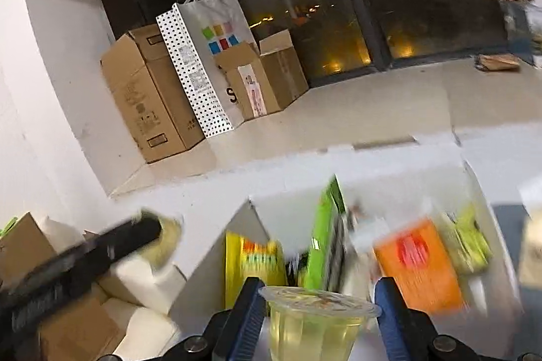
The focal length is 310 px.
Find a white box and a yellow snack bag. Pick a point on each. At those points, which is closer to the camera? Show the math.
White box: at (487, 326), depth ≈ 15.8 cm
Yellow snack bag: at (246, 259), depth ≈ 34.4 cm
Compare the depths: 15.8 < 34.4
Answer: white box
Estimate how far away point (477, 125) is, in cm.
34.5
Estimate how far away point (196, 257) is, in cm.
74.9
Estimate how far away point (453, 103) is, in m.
0.434
